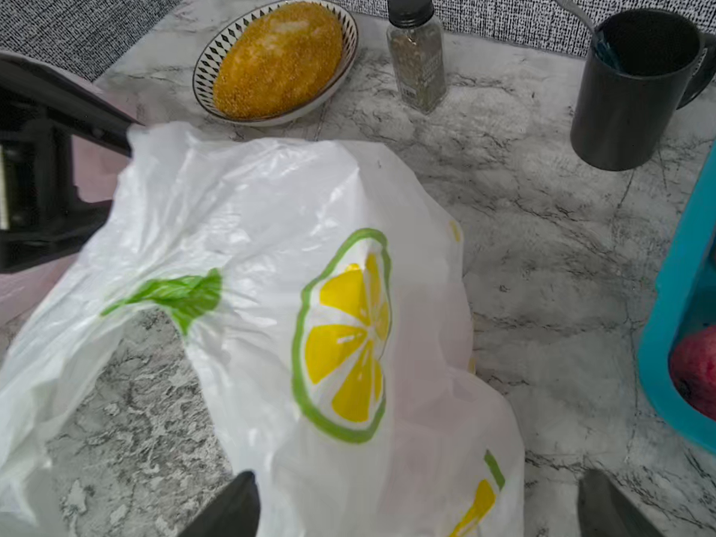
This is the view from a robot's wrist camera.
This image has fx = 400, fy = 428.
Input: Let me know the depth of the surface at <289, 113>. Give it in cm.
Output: 46.5
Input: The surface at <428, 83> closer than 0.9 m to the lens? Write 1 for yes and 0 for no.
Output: 1
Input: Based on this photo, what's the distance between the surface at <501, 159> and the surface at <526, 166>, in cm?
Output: 2.7
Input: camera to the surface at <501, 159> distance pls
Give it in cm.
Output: 40.1
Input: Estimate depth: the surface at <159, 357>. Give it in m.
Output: 0.403
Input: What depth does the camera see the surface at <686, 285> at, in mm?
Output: 192
